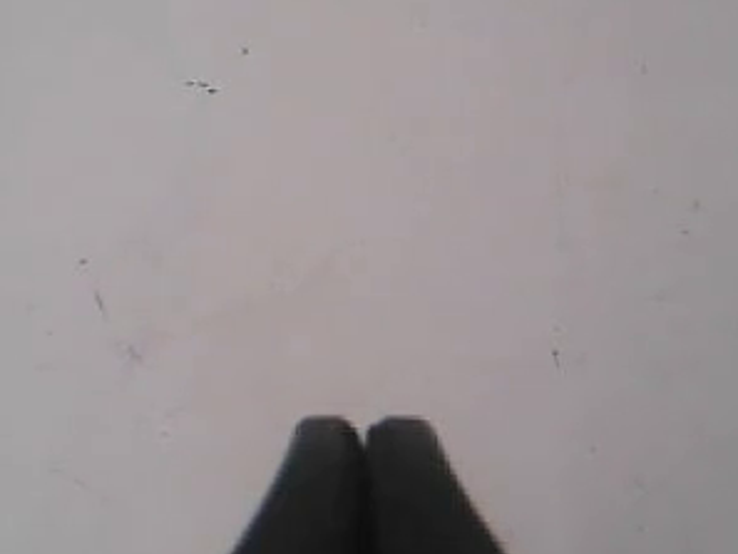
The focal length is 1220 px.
How far into the scene is the spot at (75, 147), counting from the camera? -> 32.3 cm.
How far away from the viewer does the spot at (446, 386) sit? -> 28.0 cm.
The spot at (127, 319) — depth? -> 29.5 cm.
